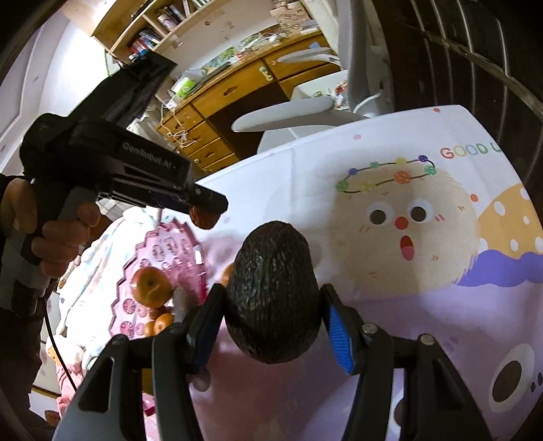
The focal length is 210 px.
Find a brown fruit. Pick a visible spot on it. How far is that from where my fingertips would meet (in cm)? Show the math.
Where the fingertips would meet: at (274, 291), depth ≈ 12.9 cm
Brown fruit: at (203, 218), depth ≈ 18.4 cm
Ahead = object depth - fingertip depth = 18.4 - 12.9 = 5.5 cm
Right of the fingertips ≈ -6.5 cm
Down from the fingertips ≈ -5.0 cm
Distance = sqrt(ahead^2 + right^2 + down^2) = sqrt(5.5^2 + (-6.5)^2 + (-5.0)^2) = 9.9 cm
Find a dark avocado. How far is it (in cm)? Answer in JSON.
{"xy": [273, 292], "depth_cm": 9.1}
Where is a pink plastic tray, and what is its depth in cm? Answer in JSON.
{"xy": [163, 257], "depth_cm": 30.7}
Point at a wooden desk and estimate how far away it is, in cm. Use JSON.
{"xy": [217, 112], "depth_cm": 105.8}
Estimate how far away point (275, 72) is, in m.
0.80
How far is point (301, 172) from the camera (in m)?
0.28
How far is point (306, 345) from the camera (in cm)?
10.0
